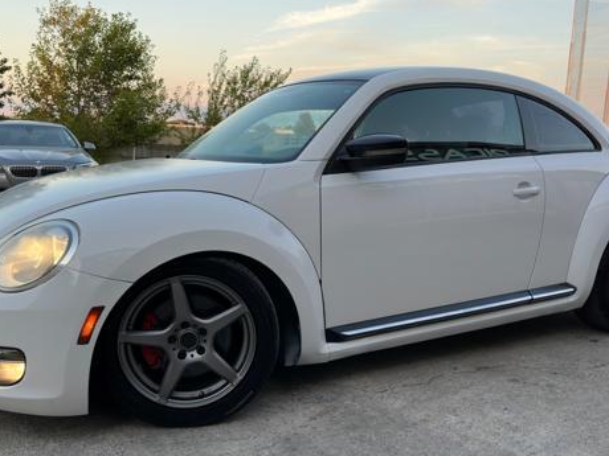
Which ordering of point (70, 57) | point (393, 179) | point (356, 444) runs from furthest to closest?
point (70, 57)
point (393, 179)
point (356, 444)

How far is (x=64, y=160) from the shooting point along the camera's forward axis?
9350 mm

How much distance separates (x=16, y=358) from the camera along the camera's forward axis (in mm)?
2339

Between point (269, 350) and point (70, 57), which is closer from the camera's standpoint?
point (269, 350)

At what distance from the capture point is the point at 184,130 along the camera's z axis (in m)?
26.0

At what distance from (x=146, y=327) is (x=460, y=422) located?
1368 millimetres

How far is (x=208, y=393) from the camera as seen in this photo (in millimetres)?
2646

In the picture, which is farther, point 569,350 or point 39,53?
point 39,53

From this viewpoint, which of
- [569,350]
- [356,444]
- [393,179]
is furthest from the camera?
[569,350]

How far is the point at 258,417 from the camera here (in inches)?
109

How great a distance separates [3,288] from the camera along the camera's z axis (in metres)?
2.35

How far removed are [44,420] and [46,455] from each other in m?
0.29

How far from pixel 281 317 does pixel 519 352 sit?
1.61 m

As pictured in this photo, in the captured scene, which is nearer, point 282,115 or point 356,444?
point 356,444

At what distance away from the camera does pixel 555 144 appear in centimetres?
371

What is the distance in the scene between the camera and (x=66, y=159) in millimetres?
9413

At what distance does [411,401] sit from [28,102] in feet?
90.8

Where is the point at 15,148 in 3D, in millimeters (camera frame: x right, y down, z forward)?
(-4369, -1198, 9837)

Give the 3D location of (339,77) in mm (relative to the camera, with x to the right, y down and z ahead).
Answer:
(184, -794, 3475)

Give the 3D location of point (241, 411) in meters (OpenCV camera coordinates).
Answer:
(-0.27, 0.79, 2.80)

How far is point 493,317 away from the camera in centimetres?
339

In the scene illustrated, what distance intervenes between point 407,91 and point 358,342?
1.26 meters

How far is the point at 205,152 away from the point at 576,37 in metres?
47.2
